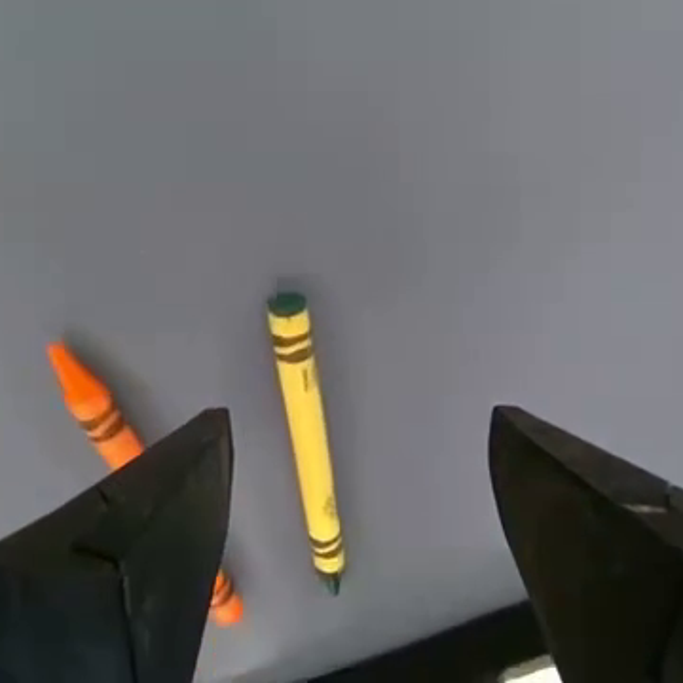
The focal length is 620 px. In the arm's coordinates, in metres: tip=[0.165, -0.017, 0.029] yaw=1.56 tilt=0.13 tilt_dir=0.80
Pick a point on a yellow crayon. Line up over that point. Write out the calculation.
Yellow crayon: at (289, 304)
Spot straight below the gripper: (338, 356)
Offset right in the image ≈ -0.011 m
Offset up in the image ≈ 0.015 m
Image right, in the arm's axes = (cos(yaw), sin(yaw)) = (cos(1.56), sin(1.56)) = (0.011, 1.000)
Image up, in the arm's axes = (-sin(yaw), cos(yaw)) = (-1.000, 0.011)
Move = offset right × image right + offset up × image up = -0.011 × (0.011, 1.000) + 0.015 × (-1.000, 0.011) = (-0.015, -0.011) m
Target = tip + move = (0.165, -0.017) + (-0.015, -0.011) = (0.150, -0.028) m
Length of the move = √((-0.015)² + (-0.011)²) = 0.019 m
Lined up to begin with (within 0.02 m)? 0.019 < 0.02, so yes
